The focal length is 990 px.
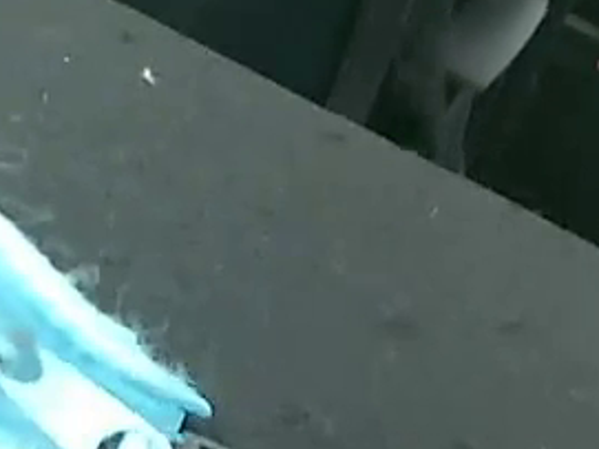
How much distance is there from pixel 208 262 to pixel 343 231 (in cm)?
6.3

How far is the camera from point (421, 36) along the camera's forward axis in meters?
0.74

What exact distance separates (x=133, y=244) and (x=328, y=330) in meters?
0.07

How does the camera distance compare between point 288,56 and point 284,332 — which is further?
point 288,56

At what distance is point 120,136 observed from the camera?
39.1 centimetres

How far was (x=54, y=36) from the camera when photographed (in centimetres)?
43.3

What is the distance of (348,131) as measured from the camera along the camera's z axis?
444 millimetres

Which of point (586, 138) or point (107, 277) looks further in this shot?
point (586, 138)

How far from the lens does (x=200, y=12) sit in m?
0.75

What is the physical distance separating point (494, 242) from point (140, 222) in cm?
14.9

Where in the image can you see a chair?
[485, 29]

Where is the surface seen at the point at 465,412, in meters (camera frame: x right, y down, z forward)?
(0.056, 0.063, 0.332)

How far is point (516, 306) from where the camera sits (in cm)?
38.6

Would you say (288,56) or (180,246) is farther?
(288,56)

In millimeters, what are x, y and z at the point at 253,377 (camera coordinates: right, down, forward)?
(-15, 48, 314)

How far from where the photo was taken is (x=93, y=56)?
0.43 meters

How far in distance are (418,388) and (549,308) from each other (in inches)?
3.31

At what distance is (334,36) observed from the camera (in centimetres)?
73.4
